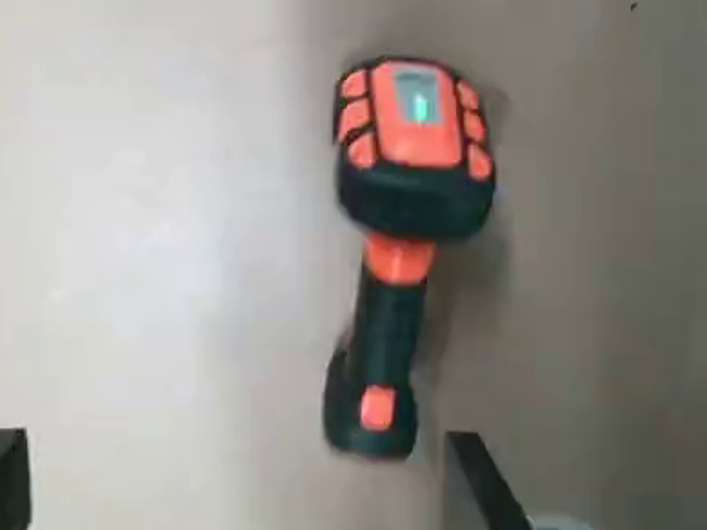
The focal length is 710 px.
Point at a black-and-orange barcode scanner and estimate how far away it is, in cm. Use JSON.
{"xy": [413, 171], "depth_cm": 29.0}
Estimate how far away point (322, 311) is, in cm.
40.9
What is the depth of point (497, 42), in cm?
35.9
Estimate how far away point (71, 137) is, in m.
0.384
